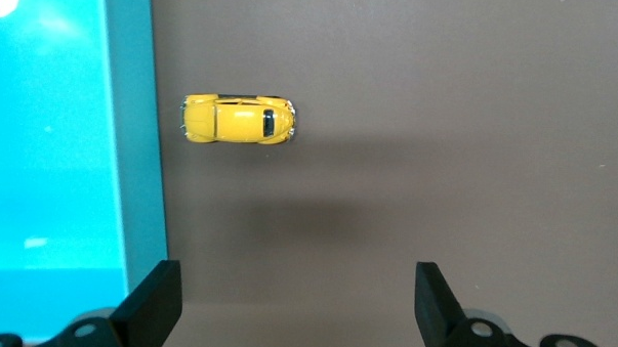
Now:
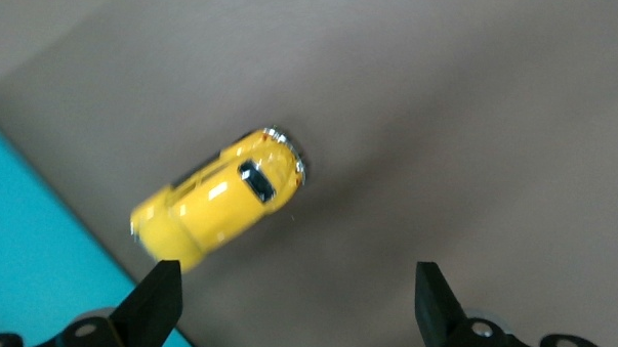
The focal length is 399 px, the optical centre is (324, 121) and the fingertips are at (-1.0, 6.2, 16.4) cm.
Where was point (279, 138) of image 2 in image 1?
[292, 110]
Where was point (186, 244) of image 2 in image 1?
[210, 127]
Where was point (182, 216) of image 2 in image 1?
[218, 113]
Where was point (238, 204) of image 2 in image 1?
[249, 127]
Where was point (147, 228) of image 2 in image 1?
[194, 106]
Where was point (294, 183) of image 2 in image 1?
[283, 138]
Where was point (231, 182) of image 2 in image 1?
[255, 114]
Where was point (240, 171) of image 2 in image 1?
[264, 112]
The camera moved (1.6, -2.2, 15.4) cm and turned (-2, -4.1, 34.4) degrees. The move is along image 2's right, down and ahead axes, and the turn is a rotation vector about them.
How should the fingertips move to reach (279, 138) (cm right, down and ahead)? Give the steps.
In image 1: (292, 110)
Lens distortion: small
Corrected for the turn = (292, 110) rotated by (2, 4.1, -34.4) degrees = (314, 109)
Parallax in x = 314 - 279 = 35 px
Pixels from centre = 314 - 324 = -10 px
Depth = (focal length * move right - pixels from centre * move ahead) / parallax = (399 * 1.6 - (-10) * 15.4) / 35 = (638.4 - (-154)) / 35 = 792.4 / 35 = 22.6 cm
Right of the camera = (x - centre x) * depth / focal length = (279 - 324) * 22.6 / 399 = -2.5 cm
Down from the camera = (y - centre y) * depth / focal length = (138 - 121) * 22.6 / 399 = 1.0 cm
From the fingertips = (right, down, depth) - fingertips = (-2.5, 1.0, 22.6) - (-1.0, 6.2, 16.4) = (-1.5, -5.2, 6.2) cm
Would the fingertips close on that exact spot? no
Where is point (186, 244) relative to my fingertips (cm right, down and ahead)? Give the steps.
In image 1: (210, 127)
Lens distortion: small
Corrected for the turn = (210, 127) rotated by (2, 4.1, -34.4) degrees = (258, 168)
Parallax in y = 168 - 244 = -76 px
Pixels from centre = 168 - 121 = 47 px
Depth = (focal length * move down - pixels from centre * move ahead) / parallax = (399 * (-2.2) - 47 * 15.4) / (-76) = (-877.8 - 723.8) / (-76) = -1601.6 / (-76) = 21.1 cm
Right of the camera = (x - centre x) * depth / focal length = (186 - 324) * 21.1 / 399 = -7.3 cm
Down from the camera = (y - centre y) * depth / focal length = (244 - 121) * 21.1 / 399 = 6.5 cm
From the fingertips = (right, down, depth) - fingertips = (-7.3, 6.5, 21.1) - (-1.0, 6.2, 16.4) = (-6.3, 0.3, 4.7) cm
Would the fingertips close on that exact spot? no
